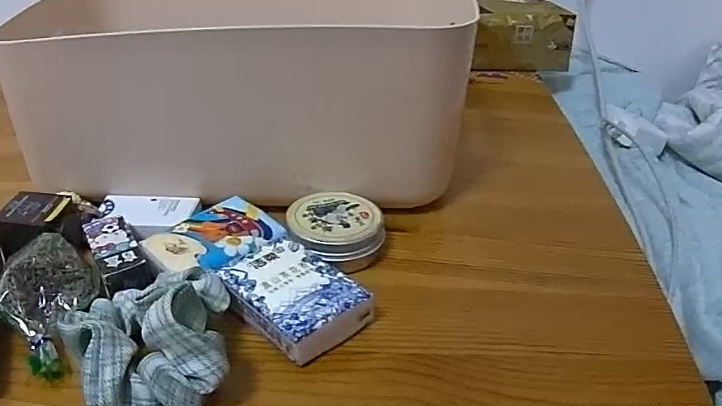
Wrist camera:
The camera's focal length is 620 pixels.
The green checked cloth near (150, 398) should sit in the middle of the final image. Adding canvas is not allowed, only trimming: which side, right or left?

right

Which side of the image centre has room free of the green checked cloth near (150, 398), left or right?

right

